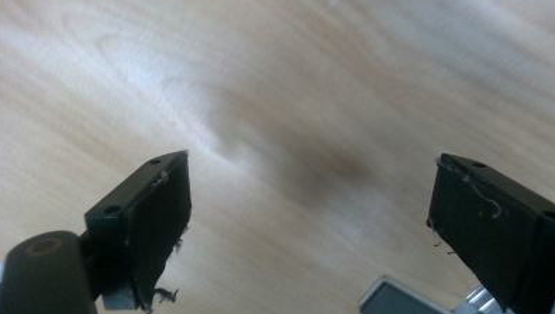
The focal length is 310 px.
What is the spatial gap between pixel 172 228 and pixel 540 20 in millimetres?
147

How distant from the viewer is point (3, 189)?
0.142 meters

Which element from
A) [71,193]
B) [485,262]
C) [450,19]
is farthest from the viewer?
[71,193]

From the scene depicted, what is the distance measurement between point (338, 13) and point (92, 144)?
0.382 feet

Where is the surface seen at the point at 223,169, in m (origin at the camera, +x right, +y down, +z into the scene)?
(-0.024, 0.006, 0.135)

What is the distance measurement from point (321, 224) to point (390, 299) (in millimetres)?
54

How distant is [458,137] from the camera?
126 millimetres

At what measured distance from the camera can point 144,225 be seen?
0.070m

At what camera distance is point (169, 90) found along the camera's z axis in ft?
0.411

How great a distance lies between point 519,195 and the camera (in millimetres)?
68

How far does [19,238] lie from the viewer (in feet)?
0.493

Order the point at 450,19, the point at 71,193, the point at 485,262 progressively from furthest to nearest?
the point at 71,193 > the point at 450,19 > the point at 485,262

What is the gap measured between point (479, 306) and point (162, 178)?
0.533ft

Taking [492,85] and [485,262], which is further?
[492,85]

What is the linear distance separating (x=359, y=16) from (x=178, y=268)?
0.457ft

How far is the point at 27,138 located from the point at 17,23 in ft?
0.156

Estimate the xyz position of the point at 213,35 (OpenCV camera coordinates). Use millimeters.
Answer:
(-25, -47, 118)

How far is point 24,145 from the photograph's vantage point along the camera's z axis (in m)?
0.135

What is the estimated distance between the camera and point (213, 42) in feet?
0.390

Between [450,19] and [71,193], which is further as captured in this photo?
[71,193]

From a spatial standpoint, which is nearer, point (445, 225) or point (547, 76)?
point (445, 225)

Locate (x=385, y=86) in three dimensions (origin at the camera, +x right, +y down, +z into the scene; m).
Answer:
(0.043, -0.028, 0.121)

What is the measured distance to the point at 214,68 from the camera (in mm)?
122
